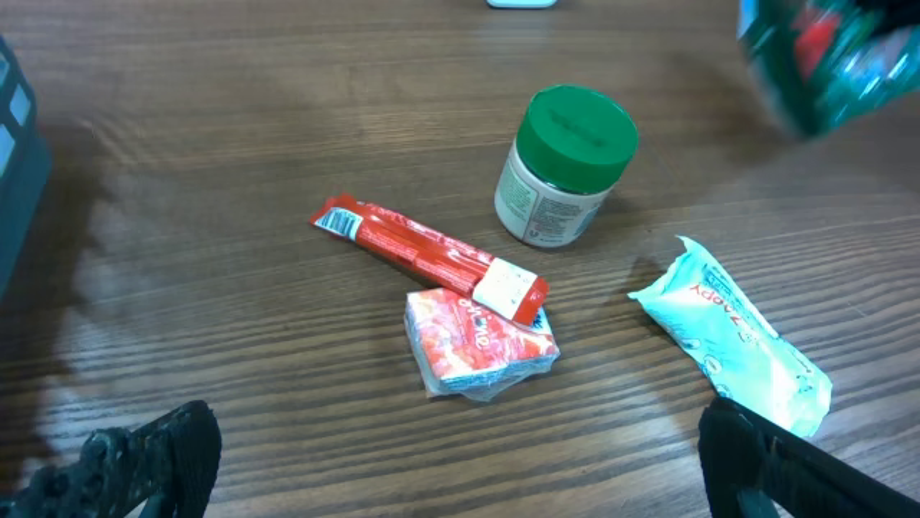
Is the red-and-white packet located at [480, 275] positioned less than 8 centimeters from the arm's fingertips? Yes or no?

no

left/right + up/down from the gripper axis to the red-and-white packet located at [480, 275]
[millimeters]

11 right / 46 down

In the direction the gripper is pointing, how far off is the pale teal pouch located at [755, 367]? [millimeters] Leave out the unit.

145

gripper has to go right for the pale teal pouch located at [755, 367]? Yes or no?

yes

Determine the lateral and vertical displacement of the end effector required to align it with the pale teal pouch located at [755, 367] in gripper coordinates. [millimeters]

172 right / 103 down

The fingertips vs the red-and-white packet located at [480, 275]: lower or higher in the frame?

lower

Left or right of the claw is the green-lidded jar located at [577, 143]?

right

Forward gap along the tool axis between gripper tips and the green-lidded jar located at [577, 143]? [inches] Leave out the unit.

7.3

